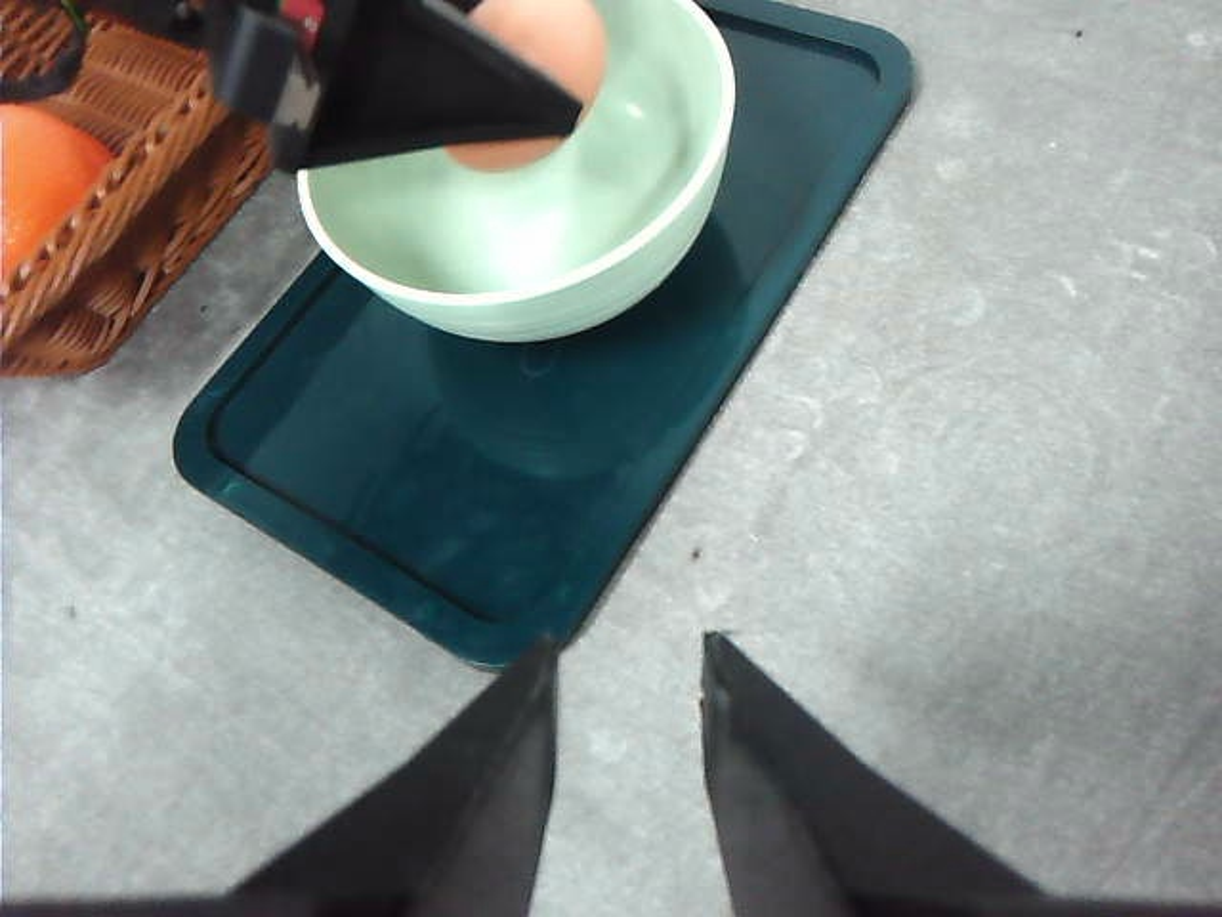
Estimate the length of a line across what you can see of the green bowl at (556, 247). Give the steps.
Actual span ≈ 11.7 cm
Opposite edges: (375, 293), (734, 83)
Span in the image = sqrt((734 - 375)^2 + (293 - 83)^2) = 416 px
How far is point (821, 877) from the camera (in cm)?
7.0
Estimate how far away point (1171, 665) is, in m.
0.22
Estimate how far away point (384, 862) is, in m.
0.07
